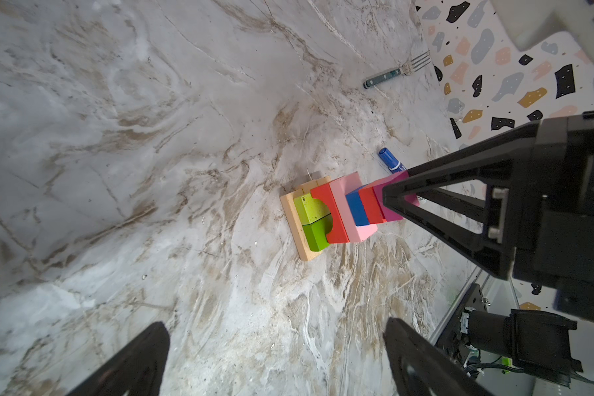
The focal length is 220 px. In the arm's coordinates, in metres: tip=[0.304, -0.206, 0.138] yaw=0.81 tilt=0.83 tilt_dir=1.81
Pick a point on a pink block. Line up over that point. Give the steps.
Pink block: pixel (344, 184)
Where the gripper would land: (204, 295)
Error right in the image ≈ 0.106 m
Error up in the image ≈ 0.094 m
Image right, in the arm's axes = (cos(yaw), sin(yaw)) = (cos(0.81), sin(0.81)) = (0.689, 0.724)
Image up, in the arm's axes = (-sin(yaw), cos(yaw)) = (-0.724, 0.689)
Move = error right × image right + error up × image up = 0.106 × (0.689, 0.724) + 0.094 × (-0.724, 0.689) = (0.005, 0.142) m
Goal = tip + move = (0.304, -0.206) + (0.005, 0.142) = (0.309, -0.064) m
Distance to move = √(0.005² + 0.142²) = 0.142 m
Already lined up (within 0.02 m)? 0.142 ≥ 0.02, so no
